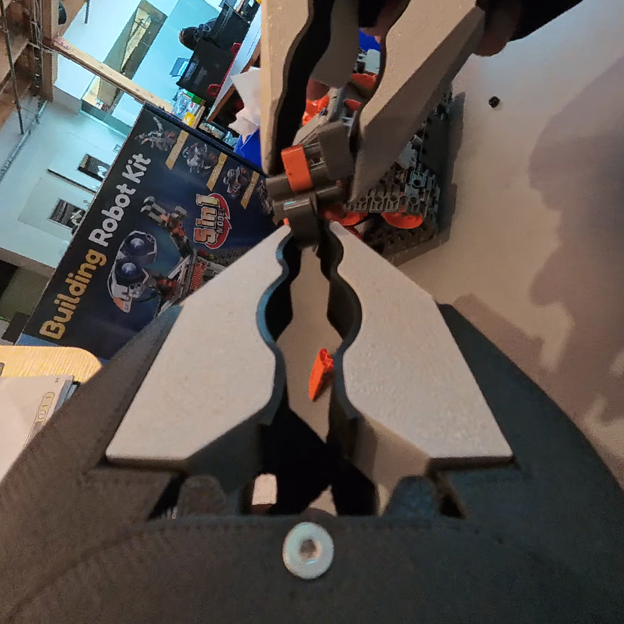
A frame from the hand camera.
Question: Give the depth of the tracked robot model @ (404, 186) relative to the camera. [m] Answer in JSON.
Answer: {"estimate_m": 0.294}

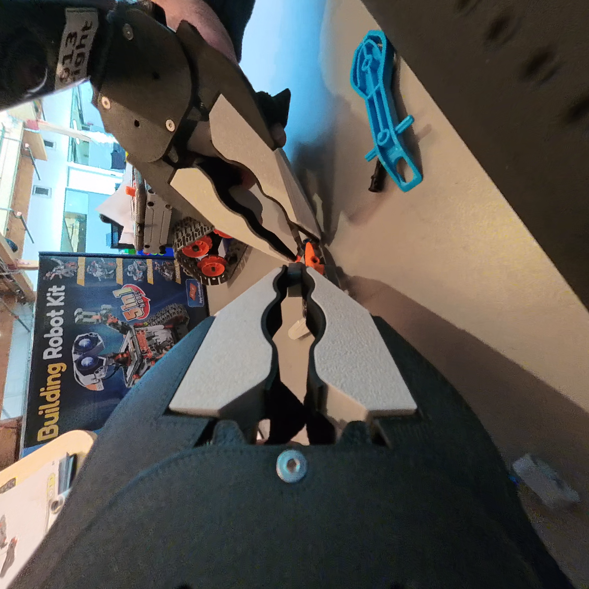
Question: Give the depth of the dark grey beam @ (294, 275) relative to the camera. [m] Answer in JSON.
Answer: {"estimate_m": 0.136}

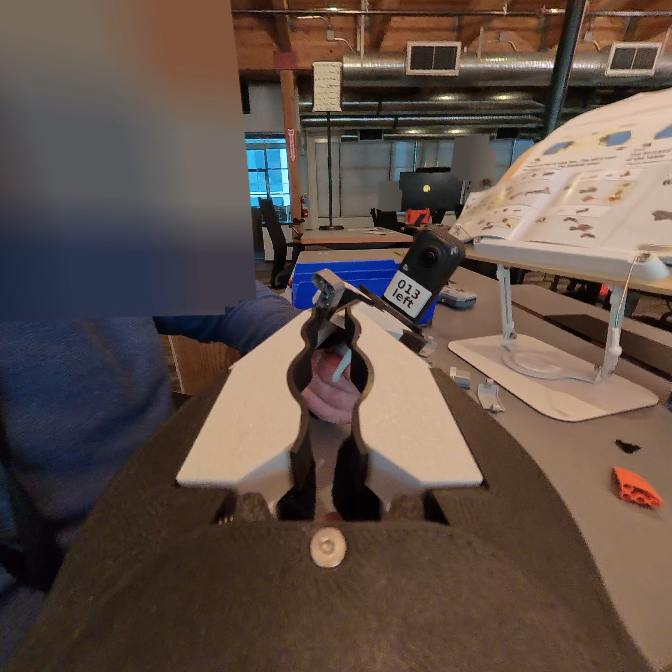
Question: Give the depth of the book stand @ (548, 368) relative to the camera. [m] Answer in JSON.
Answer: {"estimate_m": 0.431}

